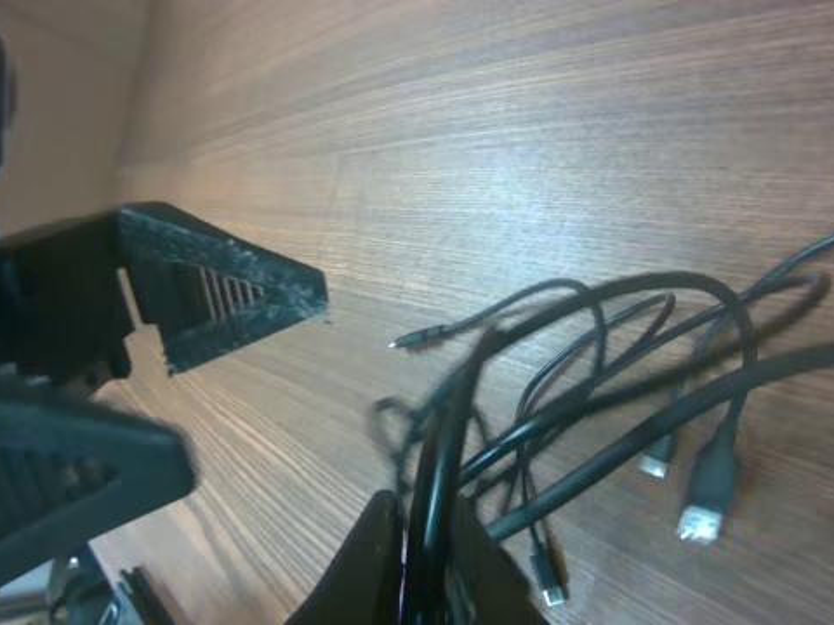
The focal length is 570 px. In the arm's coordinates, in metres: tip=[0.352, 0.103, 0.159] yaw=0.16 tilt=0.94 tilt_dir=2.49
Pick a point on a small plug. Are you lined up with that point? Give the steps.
Small plug: at (711, 492)
Where the gripper would land if lowered straight down: (726, 465)
Error right in the picture ≈ -0.007 m
Error up in the picture ≈ -0.011 m
Picture right, in the arm's axes = (cos(yaw), sin(yaw)) = (cos(0.16), sin(0.16)) = (0.987, 0.159)
Picture up, in the arm's axes = (-sin(yaw), cos(yaw)) = (-0.159, 0.987)
Move = error right × picture right + error up × picture up = -0.007 × (0.987, 0.159) + (-0.011) × (-0.159, 0.987) = (-0.005, -0.012) m
New position = tip + move = (0.352, 0.103) + (-0.005, -0.012) = (0.347, 0.091) m
Length of the move = √((-0.005)² + (-0.012)²) = 0.013 m
Lined up (within 0.02 m)? 0.013 < 0.02, so yes
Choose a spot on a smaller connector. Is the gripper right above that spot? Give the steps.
Smaller connector: at (414, 339)
Where the gripper would land if lowered straight down: (726, 465)
Error right in the picture ≈ -0.175 m
Error up in the picture ≈ 0.067 m
Picture right, in the arm's axes = (cos(yaw), sin(yaw)) = (cos(0.16), sin(0.16)) = (0.987, 0.159)
Picture up, in the arm's axes = (-sin(yaw), cos(yaw)) = (-0.159, 0.987)
Move = error right × picture right + error up × picture up = -0.175 × (0.987, 0.159) + 0.067 × (-0.159, 0.987) = (-0.183, 0.038) m
New position = tip + move = (0.352, 0.103) + (-0.183, 0.038) = (0.169, 0.141) m
Length of the move = √((-0.183)² + 0.038²) = 0.187 m
Lined up (within 0.02 m)? 0.187 ≥ 0.02, so no
